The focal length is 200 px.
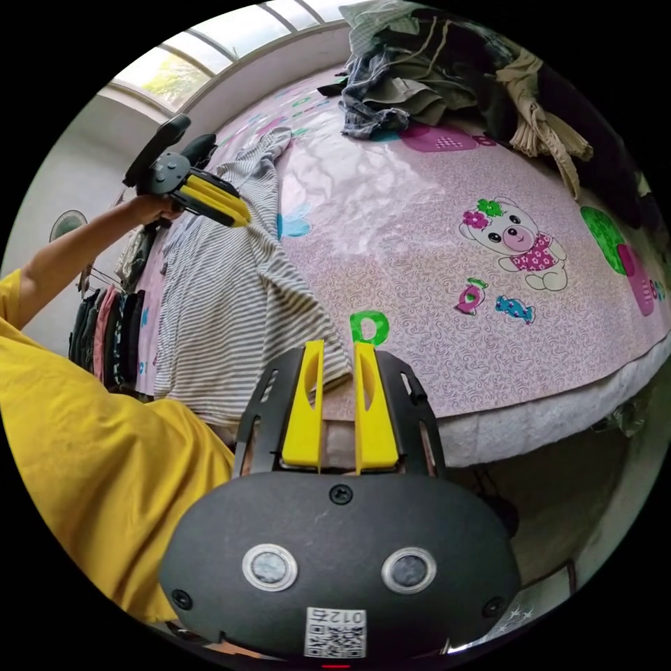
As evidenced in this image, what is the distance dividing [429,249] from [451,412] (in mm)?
167

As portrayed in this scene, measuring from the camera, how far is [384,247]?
207 millimetres

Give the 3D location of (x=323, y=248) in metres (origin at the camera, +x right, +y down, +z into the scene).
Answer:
(-0.016, -0.121, 0.239)

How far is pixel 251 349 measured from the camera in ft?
0.795

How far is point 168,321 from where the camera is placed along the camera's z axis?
41.3 centimetres

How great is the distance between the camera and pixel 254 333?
0.795 ft

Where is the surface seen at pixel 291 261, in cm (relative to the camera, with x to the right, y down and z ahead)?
(-6.2, -11.1, 25.5)

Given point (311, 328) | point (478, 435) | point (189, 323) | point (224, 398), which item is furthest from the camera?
point (189, 323)

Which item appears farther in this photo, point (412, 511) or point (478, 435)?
point (478, 435)

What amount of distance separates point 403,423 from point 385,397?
0.015 m

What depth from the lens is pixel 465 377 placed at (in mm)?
154

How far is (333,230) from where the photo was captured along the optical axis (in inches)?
9.42

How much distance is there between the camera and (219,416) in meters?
0.264

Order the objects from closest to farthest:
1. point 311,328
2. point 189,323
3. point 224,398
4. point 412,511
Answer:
1. point 412,511
2. point 311,328
3. point 224,398
4. point 189,323

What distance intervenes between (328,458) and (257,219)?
0.370m

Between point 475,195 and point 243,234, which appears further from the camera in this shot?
point 243,234

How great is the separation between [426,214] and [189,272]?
458 mm

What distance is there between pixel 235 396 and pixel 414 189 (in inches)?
14.84

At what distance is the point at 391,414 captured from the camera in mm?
73

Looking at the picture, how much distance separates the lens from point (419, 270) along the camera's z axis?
187 mm

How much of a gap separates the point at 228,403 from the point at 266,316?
0.469 ft

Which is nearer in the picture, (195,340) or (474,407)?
(474,407)

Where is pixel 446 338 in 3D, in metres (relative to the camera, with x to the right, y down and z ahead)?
(0.103, -0.003, 0.166)
